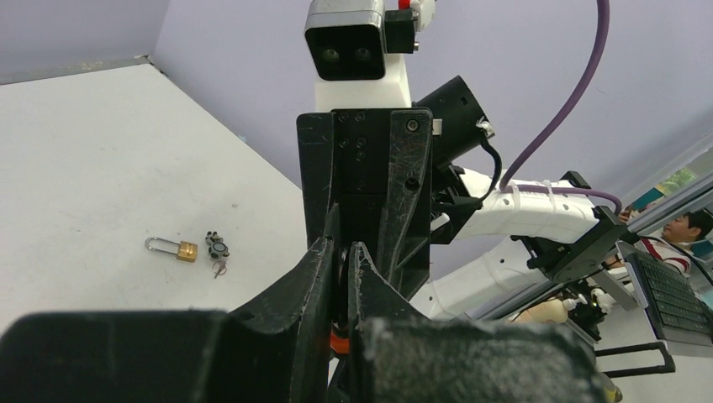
Tell me which of the spot at pixel (95, 248) and the spot at pixel (627, 297) sits nearer to the lens.
(1) the spot at pixel (627, 297) (2) the spot at pixel (95, 248)
=> 2
Tell me which of the spot at pixel (341, 230) and the spot at pixel (400, 185) sits nearer to the lens.
(1) the spot at pixel (341, 230) (2) the spot at pixel (400, 185)
=> 2
Tell me which of the spot at pixel (328, 114) and the spot at pixel (180, 266) sits nearer to the lens.
(1) the spot at pixel (328, 114) (2) the spot at pixel (180, 266)
=> 1
dist the spot at pixel (328, 114) to the spot at pixel (95, 248)?
(1) 46.3 centimetres (2) 95.7 centimetres
=> 1
camera to the spot at pixel (37, 241) distance pls
(1) 45.7 centimetres (2) 79.1 centimetres
=> 1
Find the distance between the spot at pixel (400, 185) and the spot at pixel (180, 266).
(1) 88.4 centimetres (2) 47.4 centimetres (3) 25.4 centimetres (4) 165.0 centimetres
=> 2
Judging from the image, how far is the spot at pixel (37, 241) from the spot at pixel (341, 230)?
(1) 23.1 centimetres (2) 46.0 centimetres (3) 91.5 centimetres (4) 181.9 centimetres
=> 2
